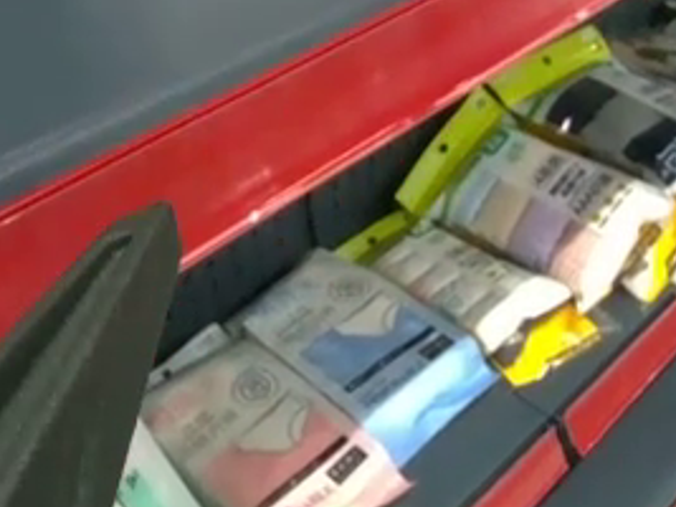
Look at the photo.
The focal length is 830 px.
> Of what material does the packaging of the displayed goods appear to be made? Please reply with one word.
Plastic
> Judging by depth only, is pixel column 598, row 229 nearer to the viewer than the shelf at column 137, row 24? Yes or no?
No
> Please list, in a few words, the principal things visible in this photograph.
Soft packs, shelving, dark gripper finger
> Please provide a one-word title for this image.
Merchandise
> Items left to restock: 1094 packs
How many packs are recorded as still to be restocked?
There are 1094 packs left to restock.
